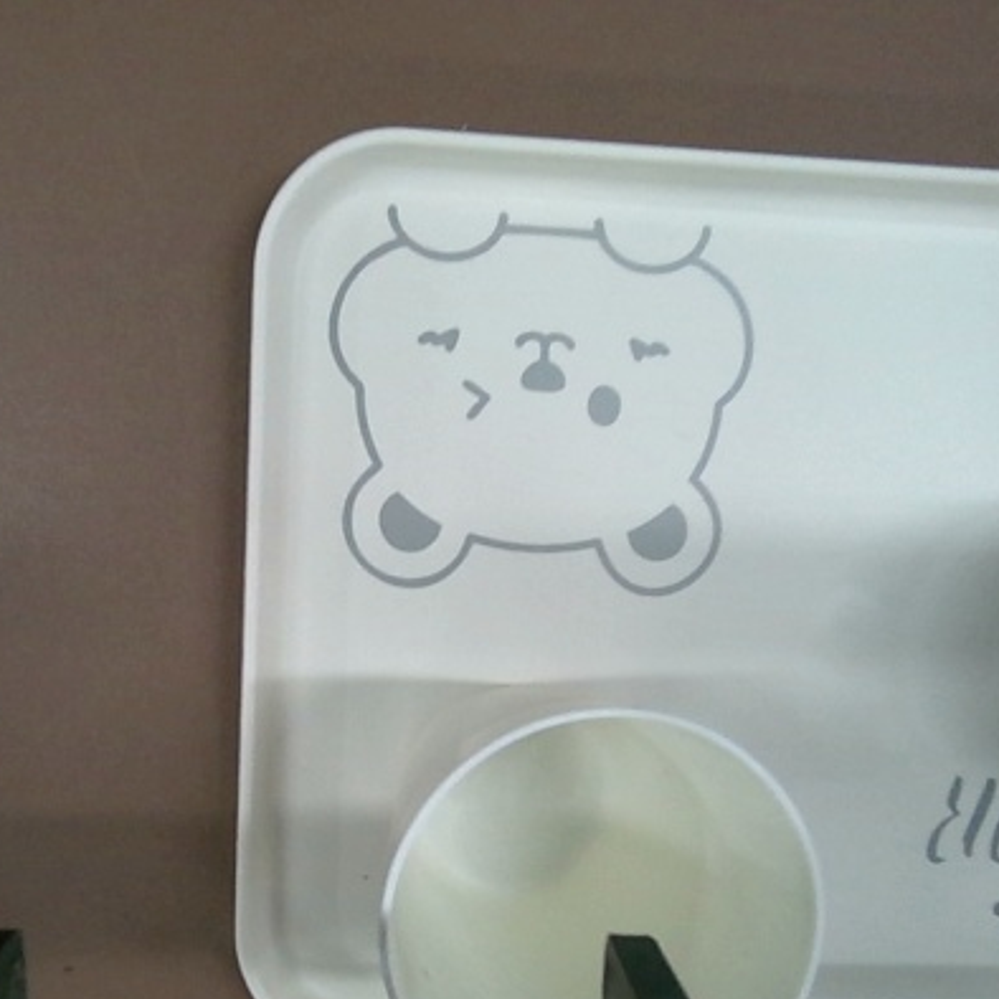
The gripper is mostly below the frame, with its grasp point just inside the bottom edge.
The forward distance from the fingertips along the approach axis to the cup at (589, 822) is 3.4 inches.
The fingertips would come level with the tray at (782, 452) after a forward move of 3.5 inches.
Pointing the fingers straight at the cup at (589, 822) calls for a shift of 2.5 inches to the right and 0.1 inches up.
Going by the hand-eye camera, the hand must shift toward the tray at (782, 452) up.
Measured left/right from the fingertips, the tray at (782, 452) sits 4.4 inches to the right.
